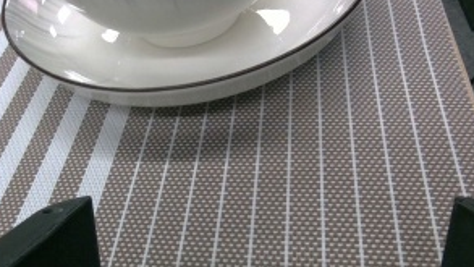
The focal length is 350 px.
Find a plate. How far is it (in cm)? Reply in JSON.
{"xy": [125, 72], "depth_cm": 17.5}
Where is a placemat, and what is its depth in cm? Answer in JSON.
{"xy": [272, 191], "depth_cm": 13.8}
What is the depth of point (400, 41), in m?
0.174
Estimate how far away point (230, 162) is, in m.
0.147
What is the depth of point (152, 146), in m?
0.156
